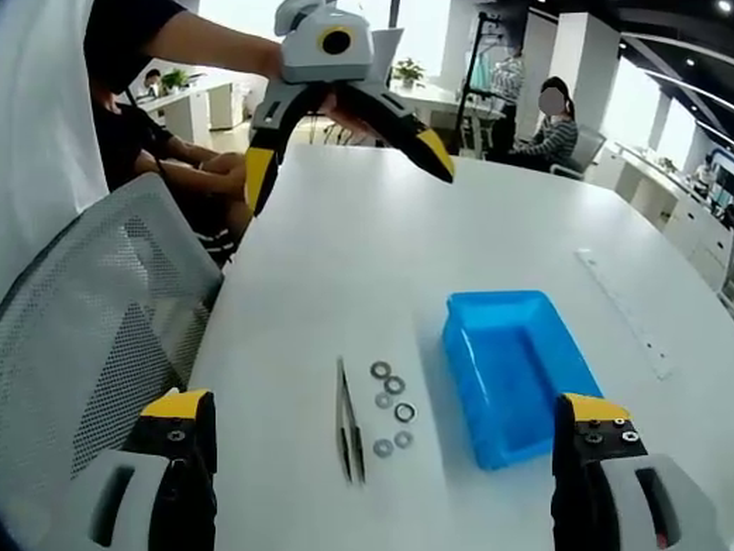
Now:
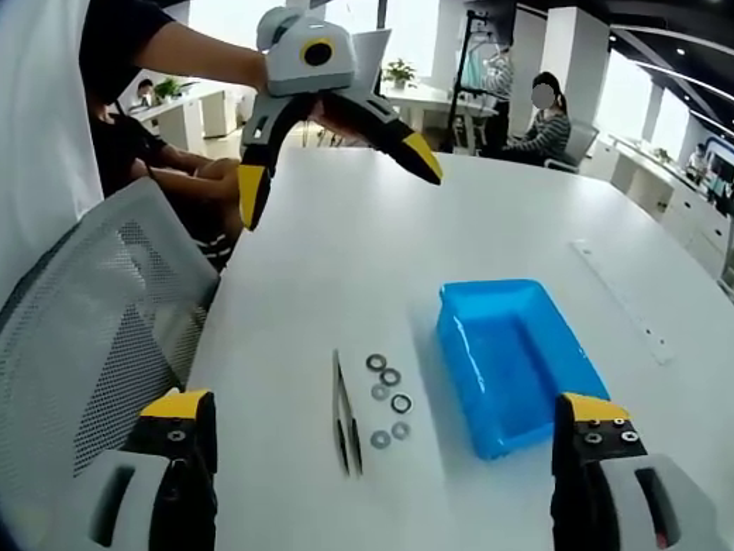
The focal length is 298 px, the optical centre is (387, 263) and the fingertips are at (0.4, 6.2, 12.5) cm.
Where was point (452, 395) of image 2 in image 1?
[457, 406]
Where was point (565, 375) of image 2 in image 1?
[568, 387]
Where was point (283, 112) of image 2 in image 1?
[296, 99]
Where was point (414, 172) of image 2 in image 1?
[427, 169]
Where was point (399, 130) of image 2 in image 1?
[413, 125]
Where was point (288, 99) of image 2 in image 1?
[302, 87]
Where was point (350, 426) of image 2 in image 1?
[353, 434]
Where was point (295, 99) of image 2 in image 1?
[309, 87]
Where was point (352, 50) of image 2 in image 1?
[370, 41]
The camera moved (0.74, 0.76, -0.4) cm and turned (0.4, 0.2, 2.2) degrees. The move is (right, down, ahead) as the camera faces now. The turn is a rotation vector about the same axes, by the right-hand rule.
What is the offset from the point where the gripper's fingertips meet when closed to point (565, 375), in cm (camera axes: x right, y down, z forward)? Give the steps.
Match in image 1: (568, 387)
Lens distortion: too large to triangulate
Estimated depth ~ 24.0 cm
Right of the camera ~ 17.5 cm
Down from the camera ~ 11.0 cm
Offset = (right, down, depth) - fingertips = (17.5, 11.0, 24.0) - (0.4, 6.2, 12.5) = (17.1, 4.8, 11.5) cm
Between the fingers? no
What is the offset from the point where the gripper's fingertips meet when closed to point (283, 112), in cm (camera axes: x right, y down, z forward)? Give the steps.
Match in image 1: (296, 99)
Lens distortion: too large to triangulate
Estimated depth ~ 21.6 cm
Right of the camera ~ -8.7 cm
Down from the camera ~ -12.7 cm
Offset = (right, down, depth) - fingertips = (-8.7, -12.7, 21.6) - (0.4, 6.2, 12.5) = (-9.1, -18.9, 9.1) cm
Between the fingers? no
